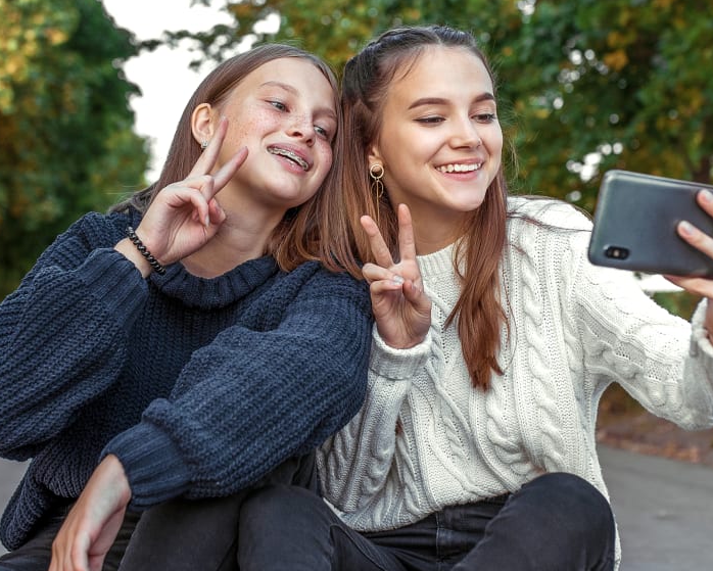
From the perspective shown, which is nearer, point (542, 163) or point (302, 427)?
point (302, 427)

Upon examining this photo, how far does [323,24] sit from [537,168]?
2.59 meters

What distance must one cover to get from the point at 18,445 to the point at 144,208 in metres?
0.81

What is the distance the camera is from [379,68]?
3.33m

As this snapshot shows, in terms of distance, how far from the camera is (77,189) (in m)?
22.5

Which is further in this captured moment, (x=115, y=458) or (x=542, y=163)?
(x=542, y=163)

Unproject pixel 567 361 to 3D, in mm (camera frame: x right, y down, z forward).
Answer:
(516, 185, 2917)

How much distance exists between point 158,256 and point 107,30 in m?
20.5

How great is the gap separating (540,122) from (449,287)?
6902 mm

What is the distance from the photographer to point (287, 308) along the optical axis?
115 inches

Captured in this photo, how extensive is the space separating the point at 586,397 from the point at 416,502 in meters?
0.49

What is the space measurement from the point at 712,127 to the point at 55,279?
23.7 ft

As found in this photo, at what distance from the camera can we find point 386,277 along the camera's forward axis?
2.73 meters

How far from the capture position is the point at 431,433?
9.87 feet

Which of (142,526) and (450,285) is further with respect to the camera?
(450,285)

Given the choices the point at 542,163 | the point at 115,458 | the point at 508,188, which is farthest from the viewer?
the point at 542,163

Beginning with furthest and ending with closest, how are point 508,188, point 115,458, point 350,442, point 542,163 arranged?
point 542,163, point 508,188, point 350,442, point 115,458

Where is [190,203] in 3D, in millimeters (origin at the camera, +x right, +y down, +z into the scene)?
(-407, -201, 2920)

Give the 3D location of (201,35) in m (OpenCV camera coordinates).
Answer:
(-1.92, -3.11, 14.78)

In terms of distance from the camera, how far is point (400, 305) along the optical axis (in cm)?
283

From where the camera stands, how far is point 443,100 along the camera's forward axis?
10.3 ft

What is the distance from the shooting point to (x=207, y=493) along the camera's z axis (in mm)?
2398

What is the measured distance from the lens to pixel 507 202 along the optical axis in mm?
3185
